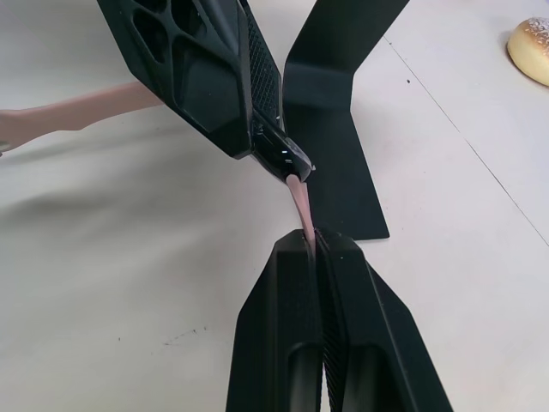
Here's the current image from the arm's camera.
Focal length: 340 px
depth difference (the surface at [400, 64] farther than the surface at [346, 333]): 22.9 centimeters
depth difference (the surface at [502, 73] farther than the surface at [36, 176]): 21.9 centimeters
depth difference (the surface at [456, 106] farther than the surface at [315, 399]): 23.1 centimeters
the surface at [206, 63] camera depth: 6.5 centimeters
